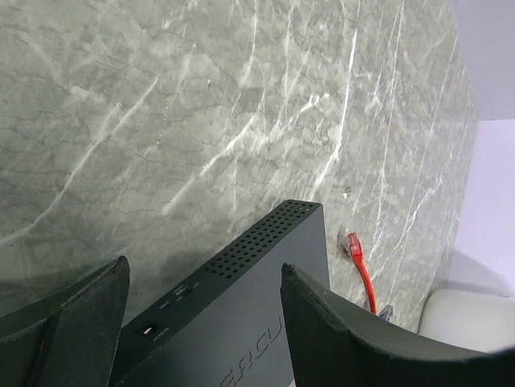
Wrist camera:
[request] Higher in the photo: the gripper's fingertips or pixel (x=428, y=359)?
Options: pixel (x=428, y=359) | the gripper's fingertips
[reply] the gripper's fingertips
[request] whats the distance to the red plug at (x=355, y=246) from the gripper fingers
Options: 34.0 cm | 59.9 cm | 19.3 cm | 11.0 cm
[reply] 19.3 cm
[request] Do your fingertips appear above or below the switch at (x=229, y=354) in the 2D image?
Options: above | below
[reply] above
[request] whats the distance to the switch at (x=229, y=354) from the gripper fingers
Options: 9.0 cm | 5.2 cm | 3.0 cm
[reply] 5.2 cm
